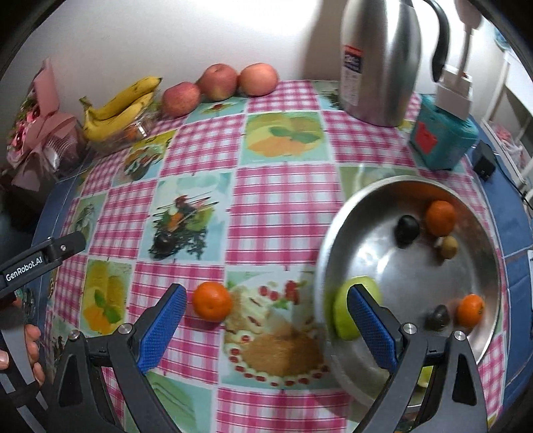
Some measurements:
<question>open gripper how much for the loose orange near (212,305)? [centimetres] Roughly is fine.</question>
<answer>I'd estimate 4 centimetres.</answer>
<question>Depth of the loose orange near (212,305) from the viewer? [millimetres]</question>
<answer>The depth is 158 millimetres.</answer>
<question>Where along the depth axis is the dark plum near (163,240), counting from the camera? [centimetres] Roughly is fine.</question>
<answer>About 20 centimetres.</answer>
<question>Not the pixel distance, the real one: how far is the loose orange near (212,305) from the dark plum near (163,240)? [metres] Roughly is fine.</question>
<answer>roughly 0.09 metres</answer>
